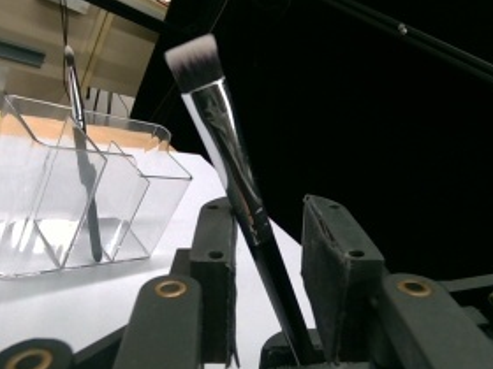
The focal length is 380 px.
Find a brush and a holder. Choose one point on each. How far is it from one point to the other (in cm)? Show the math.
Brush: pixel (192, 60), depth ≈ 7.3 cm
Holder: pixel (50, 176), depth ≈ 21.7 cm
Gap across the image ≈ 9.6 cm
Depth gap = 21.7 − 7.3 = 14.4 cm
Distance = √(gap across the image² + depth gap²) = √(9.6² + 14.4²) = 17.3 cm
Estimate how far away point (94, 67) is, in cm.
148.6
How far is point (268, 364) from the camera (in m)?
0.120
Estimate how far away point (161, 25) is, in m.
1.258
